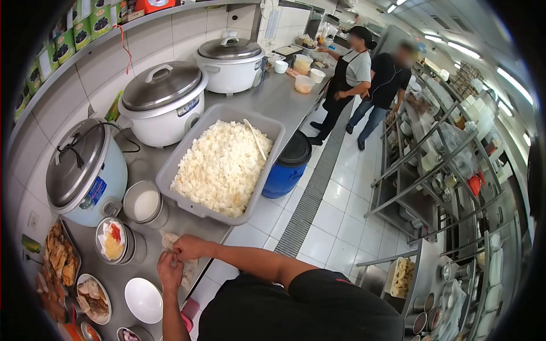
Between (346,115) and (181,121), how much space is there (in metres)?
2.783

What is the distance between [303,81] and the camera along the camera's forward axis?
1.135 m

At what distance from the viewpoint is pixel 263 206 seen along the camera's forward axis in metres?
1.584

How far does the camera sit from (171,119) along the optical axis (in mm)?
621

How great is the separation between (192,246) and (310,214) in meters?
1.430

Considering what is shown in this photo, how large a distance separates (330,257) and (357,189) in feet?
3.055

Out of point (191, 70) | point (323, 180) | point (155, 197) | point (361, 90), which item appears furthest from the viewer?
point (323, 180)

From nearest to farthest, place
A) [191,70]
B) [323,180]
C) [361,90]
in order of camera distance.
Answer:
[191,70], [361,90], [323,180]

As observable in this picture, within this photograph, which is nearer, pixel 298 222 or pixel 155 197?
pixel 155 197

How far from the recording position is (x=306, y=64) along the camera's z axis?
1.251 metres

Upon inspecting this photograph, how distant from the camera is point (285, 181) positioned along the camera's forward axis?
4.326 ft

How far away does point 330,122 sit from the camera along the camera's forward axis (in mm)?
1913

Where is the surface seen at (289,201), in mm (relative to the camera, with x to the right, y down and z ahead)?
(153, 250, 1704)

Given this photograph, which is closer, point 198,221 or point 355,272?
point 198,221

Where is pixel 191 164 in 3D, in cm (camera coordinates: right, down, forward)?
(-33.7, -4.7, 65.6)

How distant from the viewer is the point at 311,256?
1493mm

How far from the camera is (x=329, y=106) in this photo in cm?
181.3

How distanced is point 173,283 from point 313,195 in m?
1.633

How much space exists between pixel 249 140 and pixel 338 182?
1.526m

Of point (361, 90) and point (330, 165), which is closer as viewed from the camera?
point (361, 90)

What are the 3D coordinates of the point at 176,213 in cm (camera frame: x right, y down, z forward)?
(-43.3, 16.6, 68.2)

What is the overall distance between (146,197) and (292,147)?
38.24 inches

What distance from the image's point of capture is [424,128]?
1.802 meters
